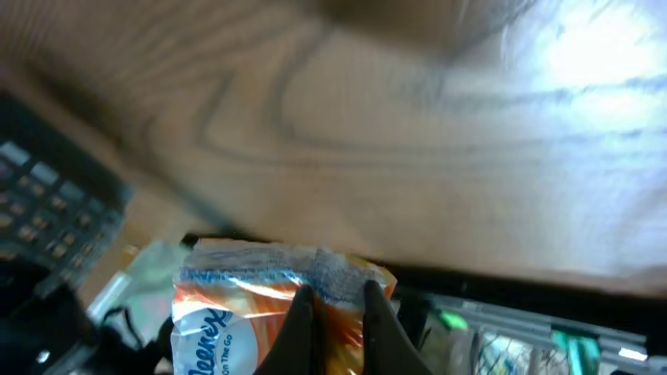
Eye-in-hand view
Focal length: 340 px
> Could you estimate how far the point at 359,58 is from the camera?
14.0 cm
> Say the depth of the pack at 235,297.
10.1 cm
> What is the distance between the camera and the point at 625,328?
18.4 cm
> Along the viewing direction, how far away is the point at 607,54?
9.9 cm
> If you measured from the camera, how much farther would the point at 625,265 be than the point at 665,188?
4.2 cm
